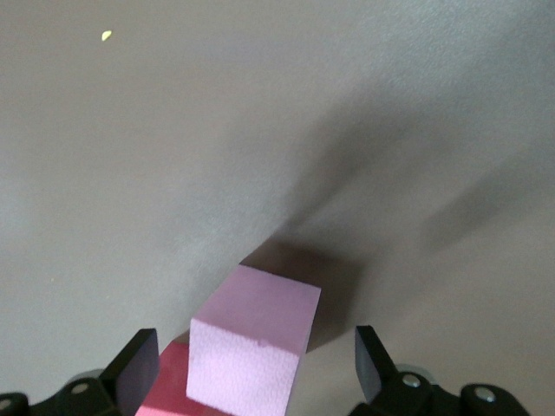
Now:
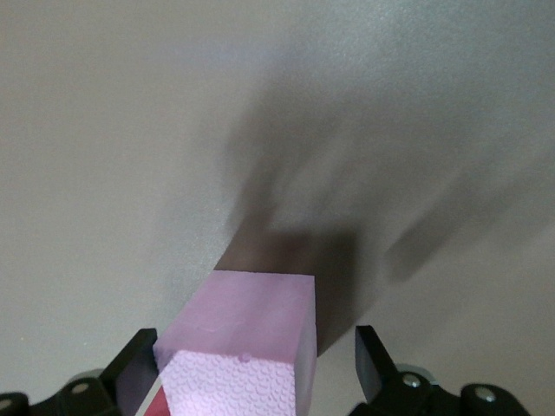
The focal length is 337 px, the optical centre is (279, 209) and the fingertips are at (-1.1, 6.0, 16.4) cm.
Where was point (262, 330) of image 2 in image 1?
[277, 323]
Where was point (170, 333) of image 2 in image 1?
[203, 311]
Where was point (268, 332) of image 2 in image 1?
[282, 326]
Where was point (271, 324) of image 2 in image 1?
[285, 320]
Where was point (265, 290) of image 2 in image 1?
[281, 292]
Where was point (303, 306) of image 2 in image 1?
[310, 312]
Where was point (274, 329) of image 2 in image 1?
[287, 325]
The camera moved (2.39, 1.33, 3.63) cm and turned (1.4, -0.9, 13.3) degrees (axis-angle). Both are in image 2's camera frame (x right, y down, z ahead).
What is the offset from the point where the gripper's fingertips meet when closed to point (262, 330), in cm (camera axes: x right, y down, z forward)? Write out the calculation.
Match in image 1: (277, 323)
Lens distortion: small
Corrected for the turn = (277, 323) rotated by (-1.4, 0.9, -13.3) degrees = (310, 329)
Parallax in x = 310 - 262 = 48 px
Pixels from centre = 310 - 279 = 31 px
Depth = (focal length · move right - pixels from centre · move ahead) / parallax = (337 · 2.39 - 31 · 3.63) / 48 = (805.43 - 112.53) / 48 = 692.9 / 48 = 14.4 cm
Right of the camera = (x - centre x) · depth / focal length = (262 - 279) · 14.4 / 337 = -0.7 cm
Down from the camera = (y - centre y) · depth / focal length = (330 - 209) · 14.4 / 337 = 5.2 cm
From the fingertips = (right, down, depth) - fingertips = (-0.7, 5.2, 14.4) - (-1.1, 6.0, 16.4) = (0.4, -0.8, -2.0) cm
Between the fingers? yes
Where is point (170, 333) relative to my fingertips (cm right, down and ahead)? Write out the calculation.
Match in image 1: (203, 311)
Lens distortion: small
Corrected for the turn = (203, 311) rotated by (-1.4, 0.9, -13.3) degrees = (234, 334)
Parallax in x = 234 - 170 = 64 px
Pixels from centre = 234 - 279 = -45 px
Depth = (focal length · move right - pixels from centre · move ahead) / parallax = (337 · 2.39 - (-45) · 3.63) / 64 = (805.43 - (-163.35)) / 64 = 968.78 / 64 = 15.1 cm
Right of the camera = (x - centre x) · depth / focal length = (170 - 279) · 15.1 / 337 = -4.9 cm
Down from the camera = (y - centre y) · depth / focal length = (333 - 209) · 15.1 / 337 = 5.6 cm
From the fingertips = (right, down, depth) - fingertips = (-4.9, 5.6, 15.1) - (-1.1, 6.0, 16.4) = (-3.8, -0.4, -1.3) cm
Between the fingers? maybe
